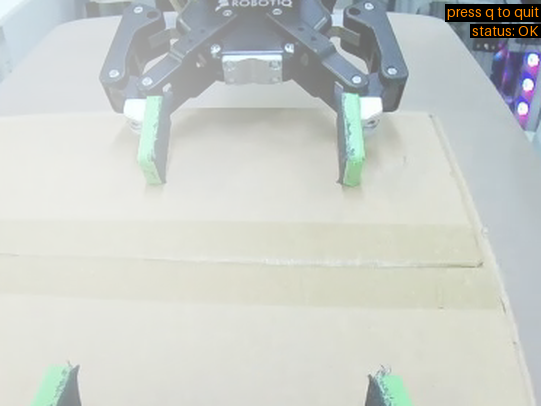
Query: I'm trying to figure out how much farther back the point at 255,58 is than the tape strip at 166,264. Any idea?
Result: about 6.1 cm
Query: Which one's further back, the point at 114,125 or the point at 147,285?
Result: the point at 114,125
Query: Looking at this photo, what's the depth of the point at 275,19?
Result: about 27.9 cm
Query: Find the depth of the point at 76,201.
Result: about 24.4 cm
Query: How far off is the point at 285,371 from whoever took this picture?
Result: about 17.3 cm
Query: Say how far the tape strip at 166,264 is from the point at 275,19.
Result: about 15.0 cm
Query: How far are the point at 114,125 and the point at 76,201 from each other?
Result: about 6.9 cm
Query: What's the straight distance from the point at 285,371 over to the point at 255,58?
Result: about 16.9 cm
